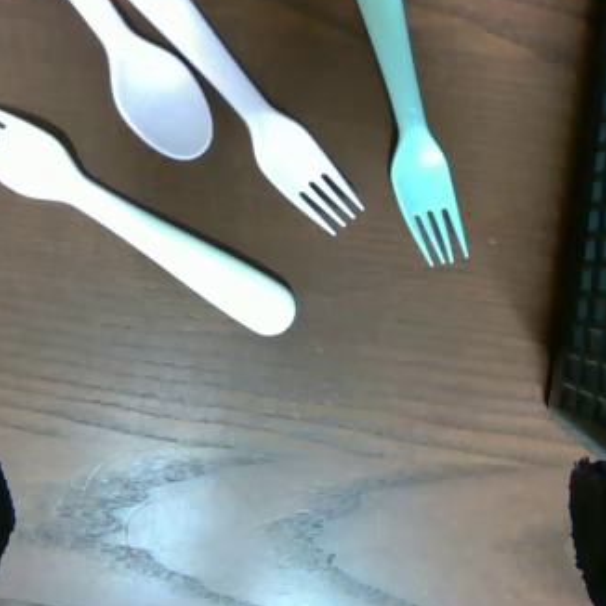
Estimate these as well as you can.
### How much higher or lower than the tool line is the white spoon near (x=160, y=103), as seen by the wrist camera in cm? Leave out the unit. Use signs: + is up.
3

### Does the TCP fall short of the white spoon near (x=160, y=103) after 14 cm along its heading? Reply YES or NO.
YES

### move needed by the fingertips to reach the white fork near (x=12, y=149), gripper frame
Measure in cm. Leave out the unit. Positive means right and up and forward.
[-11, 1, 17]

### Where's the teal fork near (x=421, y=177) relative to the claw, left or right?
right

